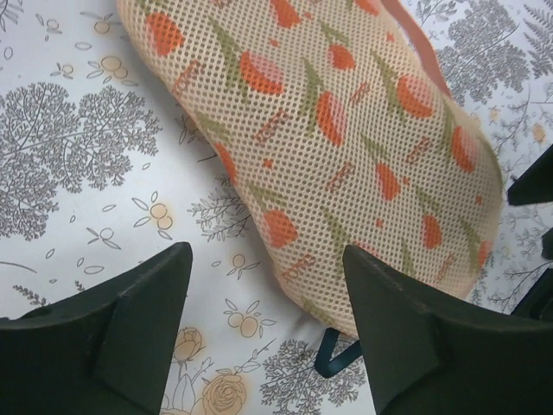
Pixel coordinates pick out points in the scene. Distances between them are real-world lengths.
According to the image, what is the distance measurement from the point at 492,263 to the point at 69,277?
13.00 inches

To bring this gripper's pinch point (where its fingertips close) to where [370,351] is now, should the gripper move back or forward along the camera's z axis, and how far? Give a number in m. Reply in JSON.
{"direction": "back", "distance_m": 0.036}

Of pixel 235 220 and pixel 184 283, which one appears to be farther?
pixel 235 220

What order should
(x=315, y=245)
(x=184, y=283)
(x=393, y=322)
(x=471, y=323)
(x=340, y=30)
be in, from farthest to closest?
(x=340, y=30), (x=315, y=245), (x=184, y=283), (x=393, y=322), (x=471, y=323)

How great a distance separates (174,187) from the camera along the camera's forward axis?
0.688ft

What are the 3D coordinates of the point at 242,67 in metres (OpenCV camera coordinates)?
(-0.015, -0.076, 0.180)

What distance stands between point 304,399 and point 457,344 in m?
0.19

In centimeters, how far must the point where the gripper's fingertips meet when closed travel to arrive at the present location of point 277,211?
3.9

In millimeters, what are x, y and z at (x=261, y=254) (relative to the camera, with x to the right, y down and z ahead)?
(-5, 29, 224)

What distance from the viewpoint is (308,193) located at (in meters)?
0.18

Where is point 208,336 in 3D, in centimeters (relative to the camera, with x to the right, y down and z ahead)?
(-3.7, 7.6, 20.4)

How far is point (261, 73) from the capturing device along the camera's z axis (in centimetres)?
18.2

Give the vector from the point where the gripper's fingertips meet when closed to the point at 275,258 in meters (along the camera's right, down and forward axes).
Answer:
(0.004, 0.008, 0.039)

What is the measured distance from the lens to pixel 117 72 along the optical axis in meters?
0.21

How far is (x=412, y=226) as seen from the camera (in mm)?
208

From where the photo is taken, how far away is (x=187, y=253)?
0.15 meters

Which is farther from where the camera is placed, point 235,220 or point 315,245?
point 235,220

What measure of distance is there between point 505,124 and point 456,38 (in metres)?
0.10

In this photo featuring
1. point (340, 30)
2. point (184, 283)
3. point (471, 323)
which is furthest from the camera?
point (340, 30)

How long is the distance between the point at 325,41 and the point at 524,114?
0.884 ft

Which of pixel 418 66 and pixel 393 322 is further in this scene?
pixel 418 66

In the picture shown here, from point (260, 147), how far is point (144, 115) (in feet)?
0.27

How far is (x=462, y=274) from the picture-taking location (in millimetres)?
223

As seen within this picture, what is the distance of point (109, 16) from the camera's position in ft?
0.69

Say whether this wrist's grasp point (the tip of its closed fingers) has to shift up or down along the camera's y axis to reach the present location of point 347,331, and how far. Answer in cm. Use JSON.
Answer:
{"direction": "down", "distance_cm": 5.1}

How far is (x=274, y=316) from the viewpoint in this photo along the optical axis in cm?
22.1
